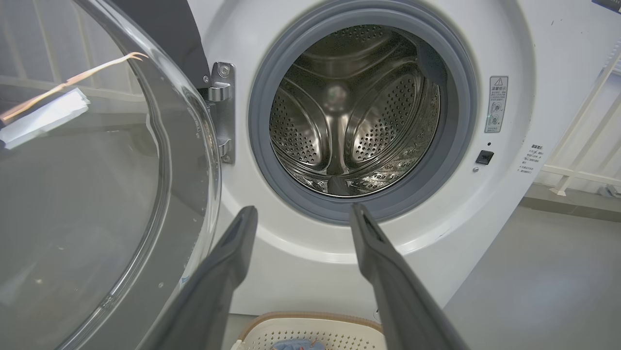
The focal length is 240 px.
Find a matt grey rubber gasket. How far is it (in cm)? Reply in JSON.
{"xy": [341, 13], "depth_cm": 27.6}
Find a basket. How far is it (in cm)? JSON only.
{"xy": [343, 332], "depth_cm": 45.1}
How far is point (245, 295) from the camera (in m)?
0.493
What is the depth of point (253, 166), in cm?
36.7
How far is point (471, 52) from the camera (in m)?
0.295
